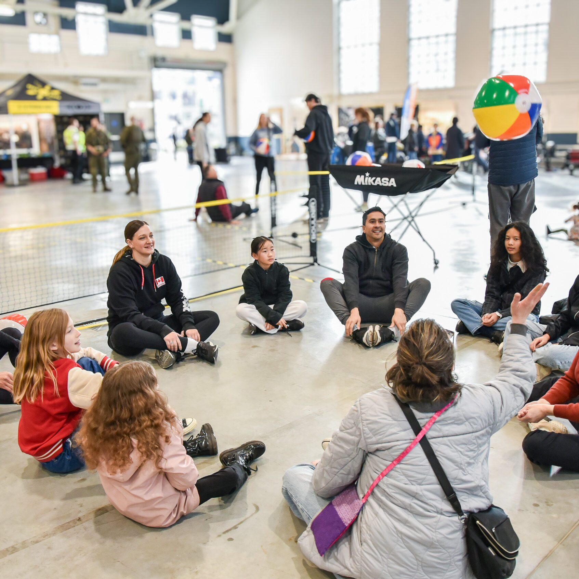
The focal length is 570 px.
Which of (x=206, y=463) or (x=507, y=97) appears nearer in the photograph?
(x=206, y=463)

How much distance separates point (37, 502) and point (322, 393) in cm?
182

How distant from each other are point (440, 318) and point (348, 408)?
6.35 feet

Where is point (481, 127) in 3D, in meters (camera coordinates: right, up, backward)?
(1.86, 1.58, -5.55)

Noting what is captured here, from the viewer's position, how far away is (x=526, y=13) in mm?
21750

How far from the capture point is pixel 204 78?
103ft

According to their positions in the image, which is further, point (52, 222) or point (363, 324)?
point (52, 222)

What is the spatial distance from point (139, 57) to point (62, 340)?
27.2 m

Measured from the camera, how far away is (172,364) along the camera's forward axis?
14.2ft

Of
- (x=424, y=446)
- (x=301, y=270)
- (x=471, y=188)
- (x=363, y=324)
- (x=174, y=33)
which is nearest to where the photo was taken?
(x=424, y=446)

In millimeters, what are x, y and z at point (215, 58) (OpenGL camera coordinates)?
(-4020, 12562, -31062)

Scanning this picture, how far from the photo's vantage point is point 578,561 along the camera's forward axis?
2.32 meters

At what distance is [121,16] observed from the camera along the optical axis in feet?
85.0

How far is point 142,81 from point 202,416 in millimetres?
26671

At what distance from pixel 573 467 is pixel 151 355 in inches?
119

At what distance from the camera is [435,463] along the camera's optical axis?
194 centimetres

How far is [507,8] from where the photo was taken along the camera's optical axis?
22156 mm

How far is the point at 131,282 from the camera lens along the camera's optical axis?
433 cm

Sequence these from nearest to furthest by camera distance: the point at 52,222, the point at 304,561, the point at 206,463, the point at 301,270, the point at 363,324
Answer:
the point at 304,561 < the point at 206,463 < the point at 363,324 < the point at 301,270 < the point at 52,222

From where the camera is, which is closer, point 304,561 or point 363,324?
point 304,561

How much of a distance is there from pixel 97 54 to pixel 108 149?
13021 millimetres

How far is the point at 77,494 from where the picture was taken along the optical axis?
2.88m

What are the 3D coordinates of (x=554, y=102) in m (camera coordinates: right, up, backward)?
(10.00, 7.06, -21.55)
